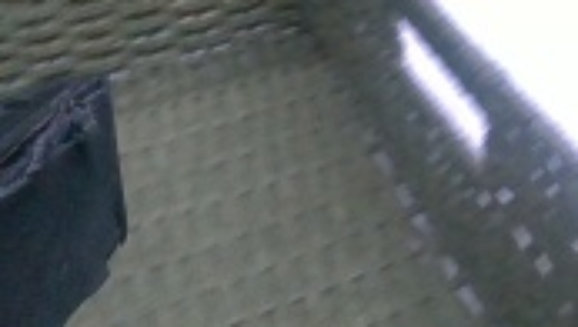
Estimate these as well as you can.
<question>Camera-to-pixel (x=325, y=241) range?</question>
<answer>12.6 inches</answer>
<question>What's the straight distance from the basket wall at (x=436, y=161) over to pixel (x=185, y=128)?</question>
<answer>6.3 inches</answer>
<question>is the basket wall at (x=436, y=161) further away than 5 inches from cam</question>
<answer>yes</answer>
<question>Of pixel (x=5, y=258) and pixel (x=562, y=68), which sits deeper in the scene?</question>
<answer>pixel (x=562, y=68)</answer>
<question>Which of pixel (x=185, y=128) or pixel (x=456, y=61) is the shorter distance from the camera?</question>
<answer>pixel (x=456, y=61)</answer>
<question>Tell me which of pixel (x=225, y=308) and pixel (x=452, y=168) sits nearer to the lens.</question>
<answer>pixel (x=452, y=168)</answer>
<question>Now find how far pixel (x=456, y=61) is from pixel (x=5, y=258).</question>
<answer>6.9 inches</answer>
